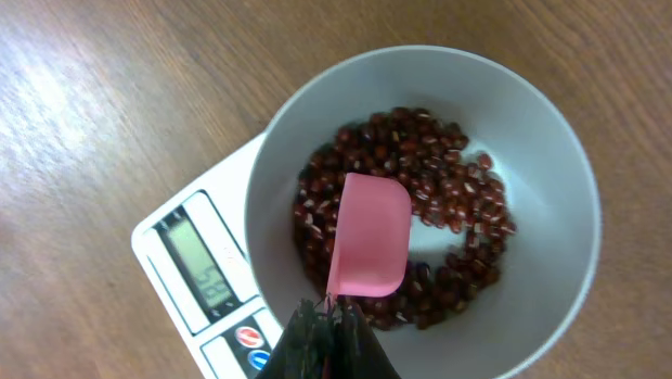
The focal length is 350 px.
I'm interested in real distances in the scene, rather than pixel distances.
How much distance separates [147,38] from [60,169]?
10.6cm

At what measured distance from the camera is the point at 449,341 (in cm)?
13.8

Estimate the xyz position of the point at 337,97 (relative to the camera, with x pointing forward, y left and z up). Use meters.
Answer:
(0.138, -0.001, 0.036)

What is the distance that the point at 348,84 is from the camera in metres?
0.13

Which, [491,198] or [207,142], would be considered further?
[207,142]

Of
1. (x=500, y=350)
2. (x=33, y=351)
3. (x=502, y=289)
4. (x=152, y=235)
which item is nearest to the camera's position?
(x=500, y=350)

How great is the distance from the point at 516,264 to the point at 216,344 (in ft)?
0.53

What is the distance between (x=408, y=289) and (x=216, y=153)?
0.14 metres

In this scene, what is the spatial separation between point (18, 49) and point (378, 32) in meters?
0.25

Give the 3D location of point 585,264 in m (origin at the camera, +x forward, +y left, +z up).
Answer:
(0.113, -0.081, -0.024)

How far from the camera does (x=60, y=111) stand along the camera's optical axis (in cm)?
23.7

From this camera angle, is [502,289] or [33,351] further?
[33,351]

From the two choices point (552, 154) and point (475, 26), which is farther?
point (475, 26)

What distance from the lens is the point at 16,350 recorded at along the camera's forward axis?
0.23 meters

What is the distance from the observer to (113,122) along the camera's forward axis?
0.23 metres

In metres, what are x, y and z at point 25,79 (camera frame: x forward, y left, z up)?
(0.242, 0.216, 0.076)

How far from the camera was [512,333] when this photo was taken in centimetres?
12.5

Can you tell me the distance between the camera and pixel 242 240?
192 millimetres

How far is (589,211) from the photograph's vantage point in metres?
0.11

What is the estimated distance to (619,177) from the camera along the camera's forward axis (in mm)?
192

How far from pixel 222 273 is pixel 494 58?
19.8cm

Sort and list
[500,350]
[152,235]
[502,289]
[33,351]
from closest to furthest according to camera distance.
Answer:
[500,350], [502,289], [152,235], [33,351]

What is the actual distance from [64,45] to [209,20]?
10.6cm
